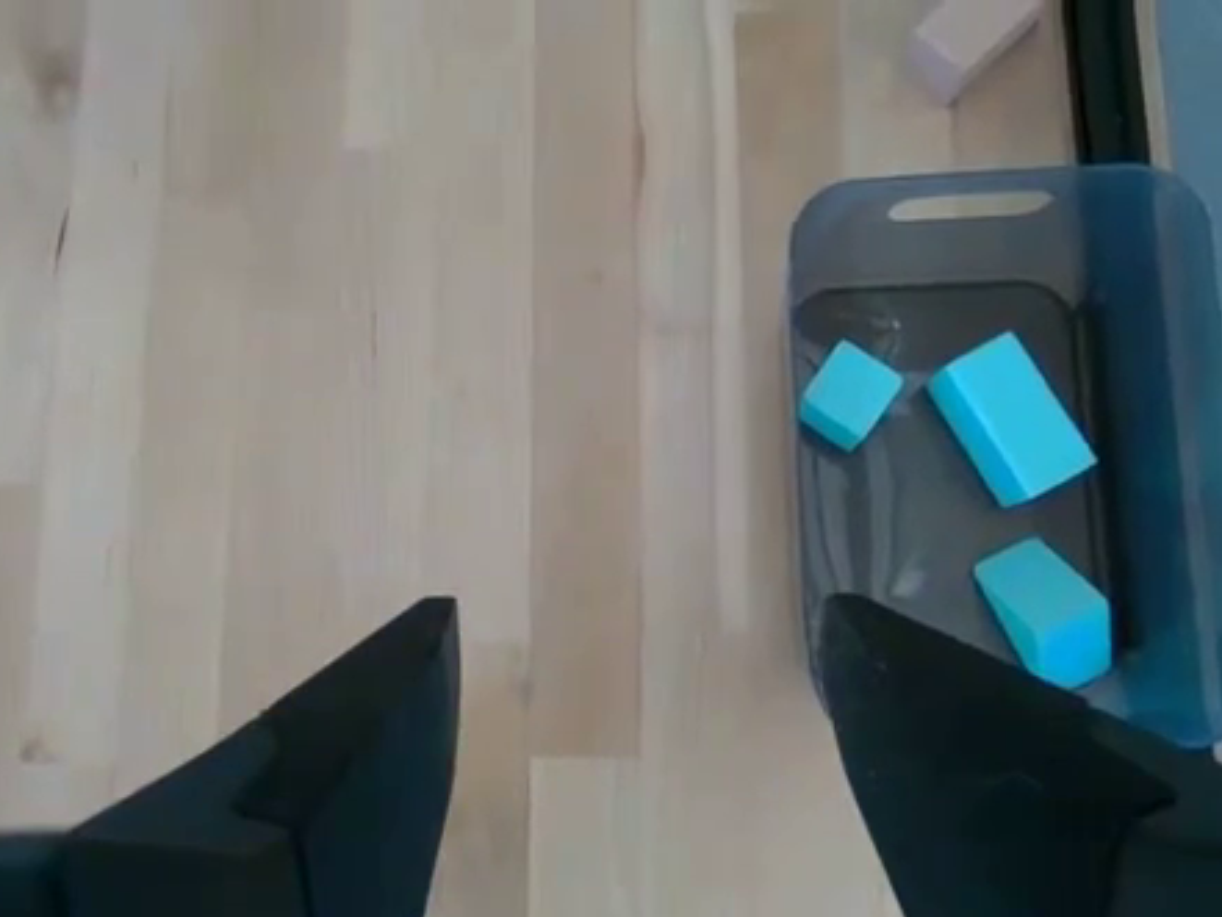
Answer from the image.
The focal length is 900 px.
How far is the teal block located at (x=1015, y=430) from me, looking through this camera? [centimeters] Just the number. 34.8
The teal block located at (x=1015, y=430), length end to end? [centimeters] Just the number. 6.1
